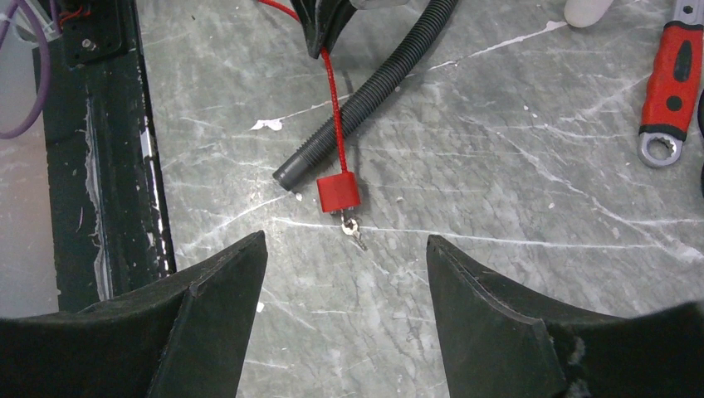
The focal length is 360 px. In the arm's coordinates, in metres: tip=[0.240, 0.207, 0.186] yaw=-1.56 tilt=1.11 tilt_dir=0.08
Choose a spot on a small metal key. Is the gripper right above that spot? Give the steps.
Small metal key: pixel (350, 227)
Going straight down, the gripper lands at: (380, 265)
Offset right in the picture ≈ -0.027 m
Offset up in the picture ≈ 0.034 m
Picture right, in the arm's axes = (cos(yaw), sin(yaw)) = (cos(-1.56), sin(-1.56)) = (0.011, -1.000)
Picture up, in the arm's axes = (-sin(yaw), cos(yaw)) = (1.000, 0.011)
Move = offset right · picture right + offset up · picture up = -0.027 · (0.011, -1.000) + 0.034 · (1.000, 0.011) = (0.034, 0.027) m
Target = tip + move = (0.240, 0.207) + (0.034, 0.027) = (0.274, 0.234) m
Distance to move = √(0.034² + 0.027²) = 0.043 m
Lined up (within 0.02 m)? 0.043 ≥ 0.02, so no
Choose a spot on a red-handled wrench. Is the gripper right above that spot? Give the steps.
Red-handled wrench: pixel (673, 83)
Going straight down, the gripper lands at: (380, 265)
Offset right in the picture ≈ 0.256 m
Offset up in the picture ≈ 0.150 m
Picture right, in the arm's axes = (cos(yaw), sin(yaw)) = (cos(-1.56), sin(-1.56)) = (0.011, -1.000)
Picture up, in the arm's axes = (-sin(yaw), cos(yaw)) = (1.000, 0.011)
Move = offset right · picture right + offset up · picture up = 0.256 · (0.011, -1.000) + 0.150 · (1.000, 0.011) = (0.153, -0.254) m
Target = tip + move = (0.240, 0.207) + (0.153, -0.254) = (0.393, -0.047) m
Distance to move = √(0.153² + (-0.254)²) = 0.297 m
Lined up (within 0.02 m)? 0.297 ≥ 0.02, so no
